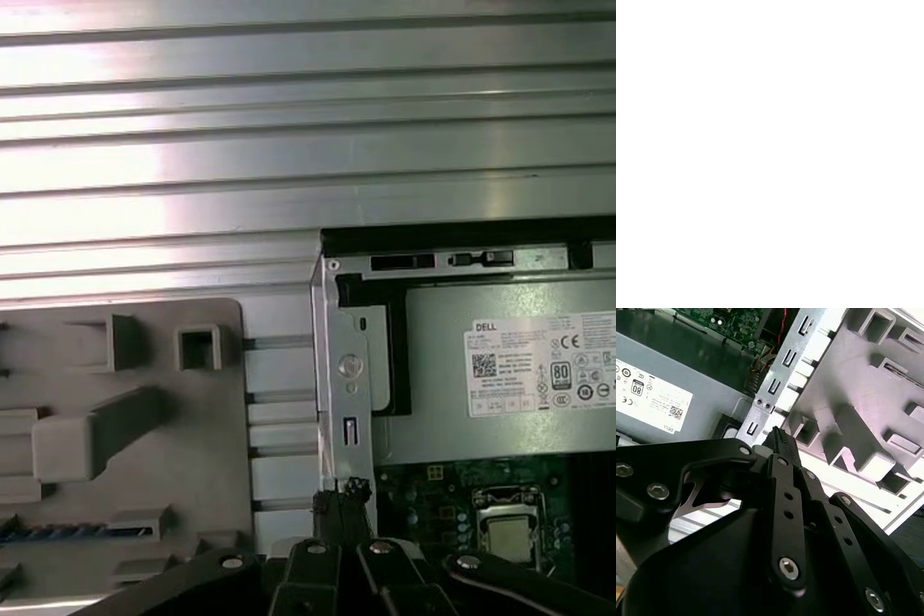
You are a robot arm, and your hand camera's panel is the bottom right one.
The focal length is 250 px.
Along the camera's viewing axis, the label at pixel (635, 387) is 0.197 meters out.
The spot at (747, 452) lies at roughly 0.116 meters from the camera.
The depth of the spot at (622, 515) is 0.070 meters.
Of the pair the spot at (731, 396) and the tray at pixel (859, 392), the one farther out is the tray at pixel (859, 392).
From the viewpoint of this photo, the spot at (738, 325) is 0.298 meters away.
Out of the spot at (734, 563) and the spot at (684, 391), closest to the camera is the spot at (734, 563).
